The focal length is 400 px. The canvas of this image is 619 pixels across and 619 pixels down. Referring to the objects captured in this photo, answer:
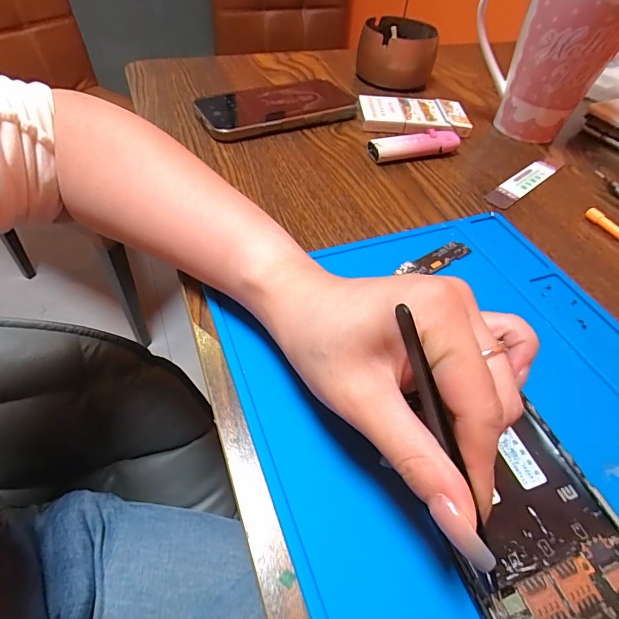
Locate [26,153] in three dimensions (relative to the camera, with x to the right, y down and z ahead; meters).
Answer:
(-0.169, -0.093, 0.239)

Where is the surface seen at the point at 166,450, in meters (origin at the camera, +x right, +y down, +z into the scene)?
(-0.173, 0.171, 0.486)

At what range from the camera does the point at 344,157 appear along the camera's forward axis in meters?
0.36

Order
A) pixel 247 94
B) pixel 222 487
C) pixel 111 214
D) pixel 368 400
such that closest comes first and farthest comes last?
pixel 368 400 < pixel 111 214 < pixel 247 94 < pixel 222 487

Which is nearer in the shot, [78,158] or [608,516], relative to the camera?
[608,516]

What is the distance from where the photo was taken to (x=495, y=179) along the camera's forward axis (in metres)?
0.35

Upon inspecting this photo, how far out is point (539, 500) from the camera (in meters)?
0.17

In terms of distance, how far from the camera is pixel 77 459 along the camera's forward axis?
46.1 cm

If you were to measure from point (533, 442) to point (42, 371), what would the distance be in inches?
17.43

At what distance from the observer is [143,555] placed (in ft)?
1.12

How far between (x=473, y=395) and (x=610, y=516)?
0.338 ft

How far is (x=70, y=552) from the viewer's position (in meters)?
0.32

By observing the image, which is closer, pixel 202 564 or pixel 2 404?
pixel 202 564

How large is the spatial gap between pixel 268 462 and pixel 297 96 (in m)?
0.36

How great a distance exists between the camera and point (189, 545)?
0.35 m

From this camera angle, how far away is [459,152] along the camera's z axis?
1.232 feet

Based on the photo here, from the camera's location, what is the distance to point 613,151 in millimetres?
404

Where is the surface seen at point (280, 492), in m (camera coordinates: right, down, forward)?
(-0.012, 0.078, 0.170)

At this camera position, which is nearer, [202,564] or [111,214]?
[111,214]

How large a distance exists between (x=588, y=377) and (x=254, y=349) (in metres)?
0.18

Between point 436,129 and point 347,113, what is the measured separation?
0.09 metres

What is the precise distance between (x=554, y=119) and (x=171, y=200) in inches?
14.24

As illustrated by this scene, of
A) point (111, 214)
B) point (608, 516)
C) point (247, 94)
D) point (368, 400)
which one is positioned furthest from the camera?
point (247, 94)
